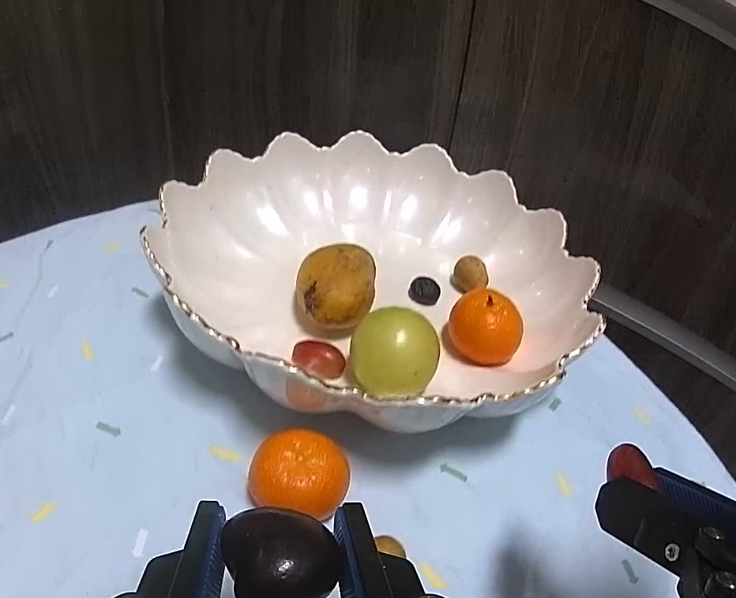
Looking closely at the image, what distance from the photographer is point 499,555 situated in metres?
0.207

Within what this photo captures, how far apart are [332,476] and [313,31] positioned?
1.546ft

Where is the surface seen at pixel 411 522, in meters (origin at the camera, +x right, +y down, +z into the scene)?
(0.024, 0.106, 0.215)

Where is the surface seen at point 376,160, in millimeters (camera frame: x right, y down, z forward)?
(10, -118, 402)

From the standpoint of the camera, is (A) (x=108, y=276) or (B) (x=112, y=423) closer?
(B) (x=112, y=423)

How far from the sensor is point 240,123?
58.4 cm

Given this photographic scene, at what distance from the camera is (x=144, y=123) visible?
579 millimetres

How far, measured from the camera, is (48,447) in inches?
8.14

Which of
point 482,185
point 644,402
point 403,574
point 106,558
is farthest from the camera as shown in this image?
point 482,185

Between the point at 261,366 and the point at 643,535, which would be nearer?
the point at 643,535

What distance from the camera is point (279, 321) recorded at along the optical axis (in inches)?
11.81

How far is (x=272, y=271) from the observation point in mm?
341

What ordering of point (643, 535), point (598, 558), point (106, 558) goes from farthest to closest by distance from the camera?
point (598, 558) → point (106, 558) → point (643, 535)

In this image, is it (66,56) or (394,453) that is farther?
(66,56)

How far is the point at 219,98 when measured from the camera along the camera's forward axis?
22.56 inches

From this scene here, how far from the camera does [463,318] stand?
0.936 ft

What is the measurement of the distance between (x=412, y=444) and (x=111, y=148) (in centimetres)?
52.2

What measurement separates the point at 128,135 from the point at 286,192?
0.330 metres

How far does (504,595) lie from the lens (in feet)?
0.627

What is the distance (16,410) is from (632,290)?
22.77 inches

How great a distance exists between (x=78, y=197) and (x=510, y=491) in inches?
21.91

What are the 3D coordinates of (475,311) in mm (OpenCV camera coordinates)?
(63, 6, 283)

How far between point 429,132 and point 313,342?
0.328 meters
